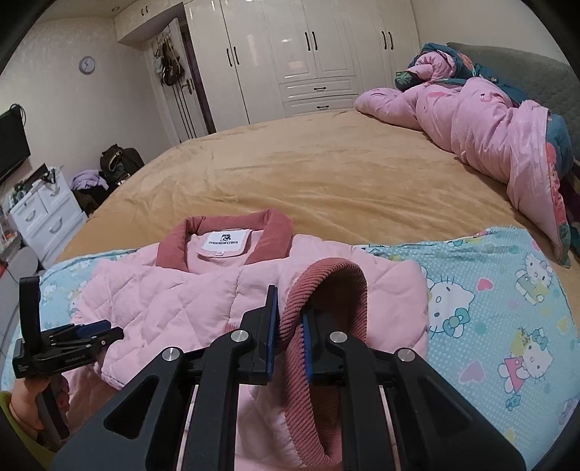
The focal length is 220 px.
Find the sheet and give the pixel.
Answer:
[508, 308]

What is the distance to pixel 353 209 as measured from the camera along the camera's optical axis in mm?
407

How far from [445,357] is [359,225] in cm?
25.4

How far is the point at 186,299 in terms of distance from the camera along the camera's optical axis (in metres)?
0.197

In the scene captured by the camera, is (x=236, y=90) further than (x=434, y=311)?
Yes

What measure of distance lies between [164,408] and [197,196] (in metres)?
0.594

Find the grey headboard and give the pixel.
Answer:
(525, 69)

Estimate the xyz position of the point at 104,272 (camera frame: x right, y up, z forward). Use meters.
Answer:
(-0.314, -0.058, 0.280)

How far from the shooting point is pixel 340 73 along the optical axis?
1.728 m

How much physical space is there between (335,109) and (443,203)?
205.3 cm

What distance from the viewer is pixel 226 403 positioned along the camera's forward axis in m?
0.045

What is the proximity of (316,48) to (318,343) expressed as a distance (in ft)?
7.935

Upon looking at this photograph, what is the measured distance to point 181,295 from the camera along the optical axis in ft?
0.665

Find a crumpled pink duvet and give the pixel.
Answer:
(489,120)

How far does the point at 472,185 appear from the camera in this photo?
410 millimetres

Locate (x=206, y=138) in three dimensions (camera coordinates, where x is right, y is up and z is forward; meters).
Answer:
(-0.529, 0.643, 1.260)

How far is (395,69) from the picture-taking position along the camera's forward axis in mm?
1599

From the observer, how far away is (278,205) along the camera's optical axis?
445mm

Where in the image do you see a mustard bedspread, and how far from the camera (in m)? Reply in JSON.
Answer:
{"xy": [344, 174], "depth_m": 0.534}

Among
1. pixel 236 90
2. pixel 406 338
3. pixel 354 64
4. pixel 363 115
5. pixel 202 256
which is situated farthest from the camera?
pixel 236 90

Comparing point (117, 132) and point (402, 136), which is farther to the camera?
point (117, 132)
